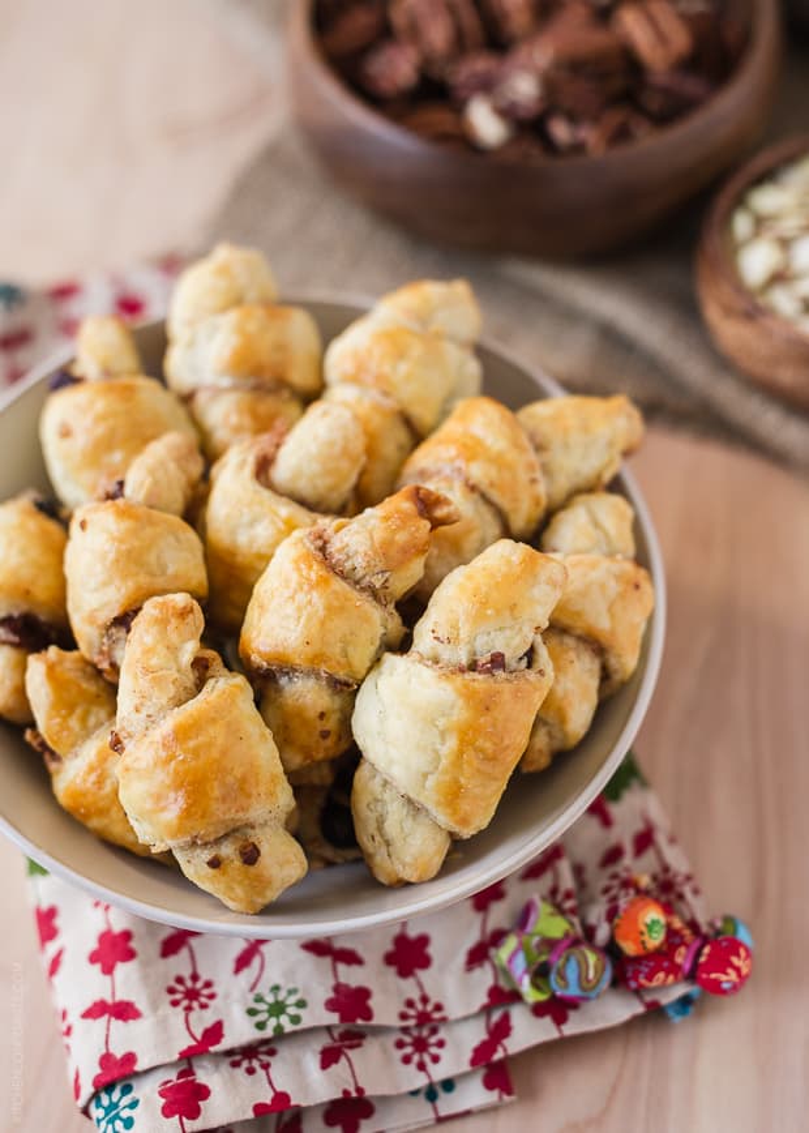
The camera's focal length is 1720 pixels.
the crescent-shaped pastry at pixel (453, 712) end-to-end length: 6.3 centimeters.
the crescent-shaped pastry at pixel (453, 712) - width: 3.0 centimeters.
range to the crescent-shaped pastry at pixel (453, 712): 29.2 centimeters.
